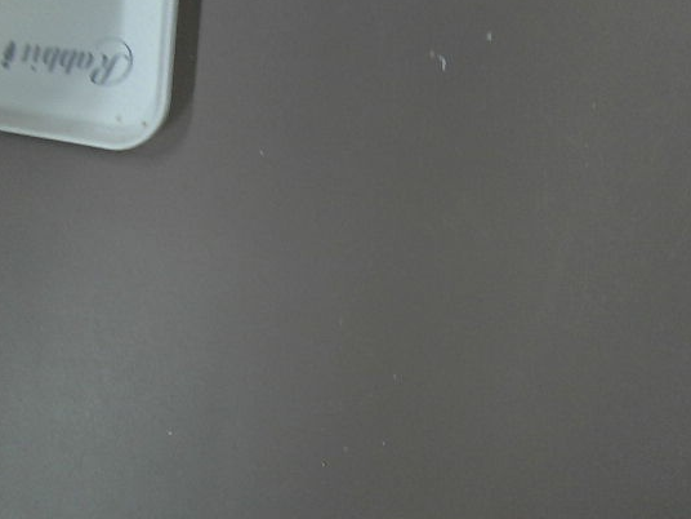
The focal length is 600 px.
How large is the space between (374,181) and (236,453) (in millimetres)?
202

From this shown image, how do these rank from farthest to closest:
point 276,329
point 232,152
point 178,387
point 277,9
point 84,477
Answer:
1. point 84,477
2. point 178,387
3. point 276,329
4. point 232,152
5. point 277,9

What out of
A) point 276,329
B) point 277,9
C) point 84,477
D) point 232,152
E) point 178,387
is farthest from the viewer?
point 84,477

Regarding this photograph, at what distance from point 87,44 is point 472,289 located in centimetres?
24.2

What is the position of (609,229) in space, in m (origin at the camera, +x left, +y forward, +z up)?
(-0.127, 0.295, 0.015)

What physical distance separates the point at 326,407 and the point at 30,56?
26.1cm

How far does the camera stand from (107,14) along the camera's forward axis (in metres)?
0.308

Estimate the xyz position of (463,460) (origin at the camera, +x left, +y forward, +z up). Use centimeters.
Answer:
(-6.9, 35.2, -11.7)

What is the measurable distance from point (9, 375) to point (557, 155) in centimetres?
37.7

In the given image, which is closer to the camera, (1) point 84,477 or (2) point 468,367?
(2) point 468,367

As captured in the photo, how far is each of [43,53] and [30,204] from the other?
92 millimetres

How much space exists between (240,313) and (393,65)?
163 millimetres

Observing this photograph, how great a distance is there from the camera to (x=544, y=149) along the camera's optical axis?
290 mm

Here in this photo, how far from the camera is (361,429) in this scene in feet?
1.182

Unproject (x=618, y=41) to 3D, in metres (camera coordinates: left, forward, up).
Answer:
(-0.120, 0.270, 0.096)

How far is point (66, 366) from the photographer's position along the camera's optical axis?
0.393 meters

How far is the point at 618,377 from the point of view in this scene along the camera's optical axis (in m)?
0.317

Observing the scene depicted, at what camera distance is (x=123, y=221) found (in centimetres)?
35.0

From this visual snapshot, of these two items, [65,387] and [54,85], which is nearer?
[54,85]

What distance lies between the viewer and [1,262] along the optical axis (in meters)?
0.378

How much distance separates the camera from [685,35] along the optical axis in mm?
264

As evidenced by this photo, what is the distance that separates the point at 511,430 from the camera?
0.339 m

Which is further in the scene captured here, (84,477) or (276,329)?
(84,477)
